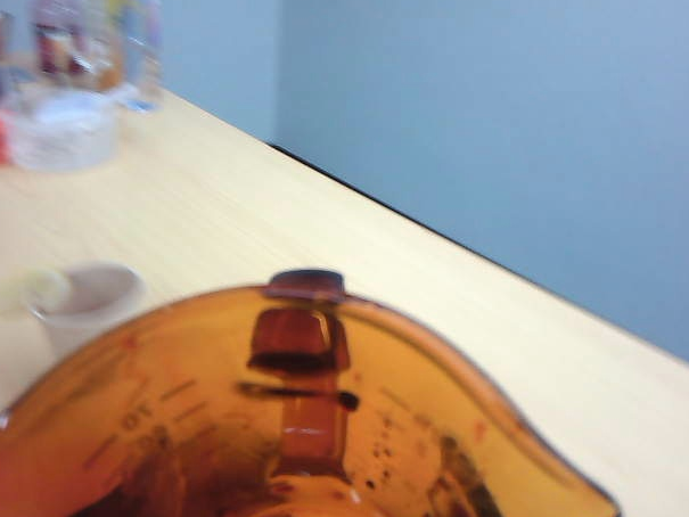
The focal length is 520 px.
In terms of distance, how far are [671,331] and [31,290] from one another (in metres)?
1.67

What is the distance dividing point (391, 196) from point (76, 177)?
5.416 ft

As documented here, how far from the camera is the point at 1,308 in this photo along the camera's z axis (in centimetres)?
49.7

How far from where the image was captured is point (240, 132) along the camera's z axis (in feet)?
3.15

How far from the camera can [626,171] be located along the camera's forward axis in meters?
1.50

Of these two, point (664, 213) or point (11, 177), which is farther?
point (664, 213)

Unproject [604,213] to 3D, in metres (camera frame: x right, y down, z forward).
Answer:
(0.795, -0.138, 1.579)

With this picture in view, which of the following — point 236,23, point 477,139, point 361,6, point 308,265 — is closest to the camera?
point 308,265

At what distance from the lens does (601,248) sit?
1613 millimetres

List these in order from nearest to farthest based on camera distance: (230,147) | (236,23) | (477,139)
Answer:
(230,147), (477,139), (236,23)

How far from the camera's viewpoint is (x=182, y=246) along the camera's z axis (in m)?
0.62

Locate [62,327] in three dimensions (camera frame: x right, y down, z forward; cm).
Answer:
(-19.2, 4.7, 35.7)

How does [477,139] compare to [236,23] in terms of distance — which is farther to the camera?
[236,23]

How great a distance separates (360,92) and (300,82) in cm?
41.5

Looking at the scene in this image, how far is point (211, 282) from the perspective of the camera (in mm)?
567

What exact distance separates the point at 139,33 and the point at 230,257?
1.854 feet

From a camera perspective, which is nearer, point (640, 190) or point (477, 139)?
point (640, 190)

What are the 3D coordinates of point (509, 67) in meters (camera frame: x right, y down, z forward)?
(0.543, -0.627, 1.695)

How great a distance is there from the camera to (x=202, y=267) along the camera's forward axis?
59.0 centimetres

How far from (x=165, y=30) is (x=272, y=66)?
597 millimetres

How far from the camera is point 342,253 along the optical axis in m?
0.65

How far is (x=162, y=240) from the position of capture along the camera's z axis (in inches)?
24.62

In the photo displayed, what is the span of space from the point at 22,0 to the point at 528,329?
5.145 feet
